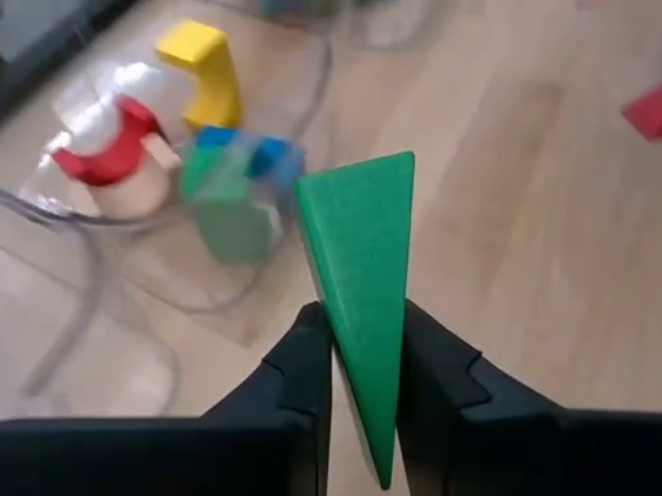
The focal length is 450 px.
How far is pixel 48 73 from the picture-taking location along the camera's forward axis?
0.33 meters

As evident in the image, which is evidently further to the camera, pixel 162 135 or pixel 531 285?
pixel 162 135

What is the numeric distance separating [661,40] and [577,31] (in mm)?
56

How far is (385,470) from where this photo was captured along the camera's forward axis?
8.0 cm

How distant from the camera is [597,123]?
295mm

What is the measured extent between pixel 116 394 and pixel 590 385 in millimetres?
230

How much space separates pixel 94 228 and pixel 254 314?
0.12 meters

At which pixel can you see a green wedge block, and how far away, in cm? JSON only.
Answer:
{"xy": [362, 262], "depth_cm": 8.8}

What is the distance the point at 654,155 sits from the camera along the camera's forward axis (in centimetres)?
28.1

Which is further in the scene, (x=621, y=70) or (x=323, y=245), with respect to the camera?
(x=621, y=70)

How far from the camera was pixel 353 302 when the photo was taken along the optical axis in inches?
3.38

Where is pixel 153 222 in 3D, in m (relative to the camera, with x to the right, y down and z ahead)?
(-0.107, -0.015, 0.263)

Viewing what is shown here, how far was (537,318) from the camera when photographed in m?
0.23

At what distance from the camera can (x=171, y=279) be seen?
0.25 metres

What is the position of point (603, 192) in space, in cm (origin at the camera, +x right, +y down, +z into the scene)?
(15.9, -3.3, 26.9)

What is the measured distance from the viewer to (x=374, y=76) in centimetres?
32.3

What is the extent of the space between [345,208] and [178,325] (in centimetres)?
17.4

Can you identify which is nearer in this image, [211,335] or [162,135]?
[211,335]
